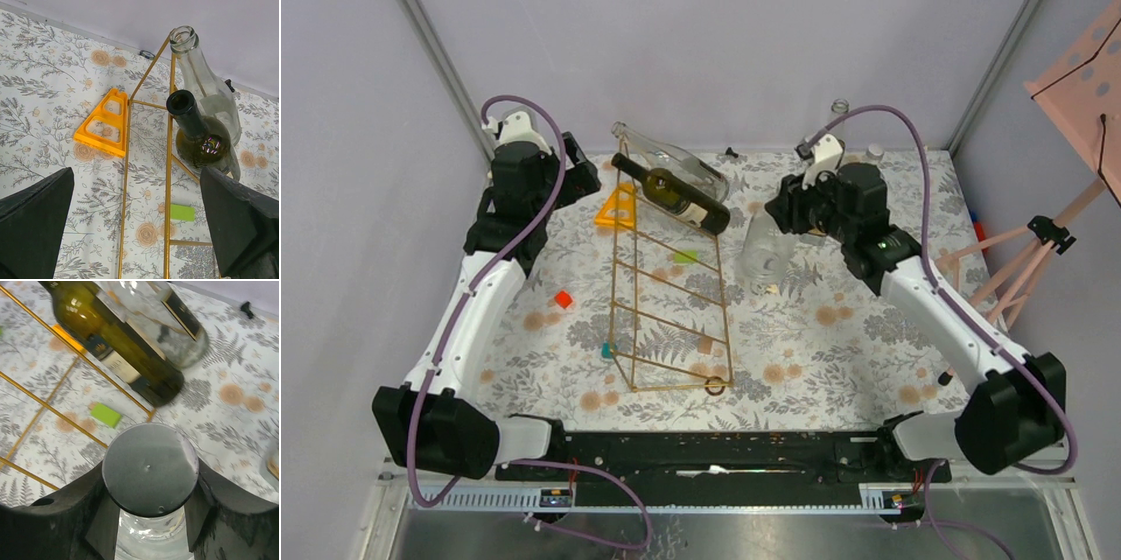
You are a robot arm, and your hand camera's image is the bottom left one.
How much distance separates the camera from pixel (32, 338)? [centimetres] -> 55.8 cm
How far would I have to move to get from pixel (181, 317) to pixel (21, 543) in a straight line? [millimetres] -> 384 mm
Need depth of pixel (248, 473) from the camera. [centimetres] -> 37.6 cm
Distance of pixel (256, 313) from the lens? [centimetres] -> 48.5 cm
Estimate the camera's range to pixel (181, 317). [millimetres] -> 378 mm
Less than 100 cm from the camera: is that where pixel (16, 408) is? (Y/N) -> Y
